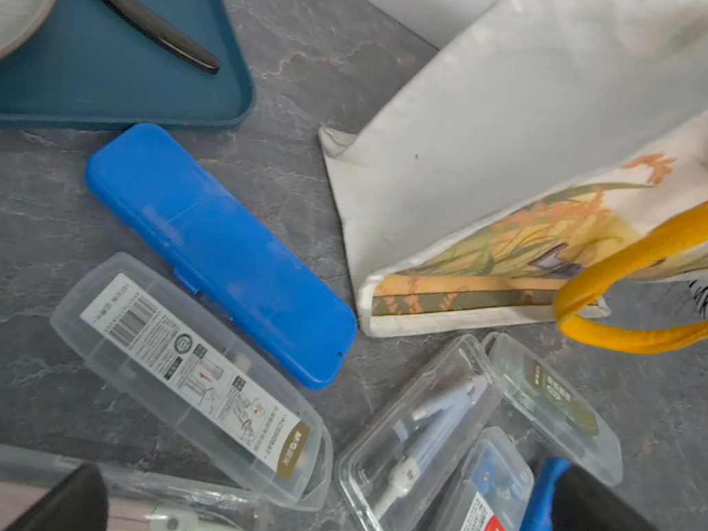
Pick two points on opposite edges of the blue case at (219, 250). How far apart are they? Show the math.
Physical size ≈ 15.9 cm
Endpoints: (108, 144), (340, 366)
Size in the image = √((340 - 108)² + (366 - 144)²) = 321 px
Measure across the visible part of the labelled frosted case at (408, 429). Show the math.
Physical size ≈ 5.4 cm
Endpoints: (383, 410), (455, 465)
Size in the image = √((455 - 383)² + (465 - 410)²) = 91 px
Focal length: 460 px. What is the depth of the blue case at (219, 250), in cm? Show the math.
Distance = focal length × physical size / size in the image = 460 × 15.9 / 321 = 22.8 cm
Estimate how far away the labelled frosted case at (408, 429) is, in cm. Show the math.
Distance = focal length × physical size / size in the image = 460 × 5.4 / 91 = 27.3 cm
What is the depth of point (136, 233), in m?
0.235
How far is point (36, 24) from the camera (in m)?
0.221
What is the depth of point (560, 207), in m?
0.243
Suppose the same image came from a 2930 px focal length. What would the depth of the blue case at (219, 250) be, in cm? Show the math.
Distance = focal length × physical size / size in the image = 2930 × 15.9 / 321 = 145.1 cm
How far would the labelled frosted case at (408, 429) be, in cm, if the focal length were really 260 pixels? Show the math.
Distance = focal length × physical size / size in the image = 260 × 5.4 / 91 = 15.4 cm
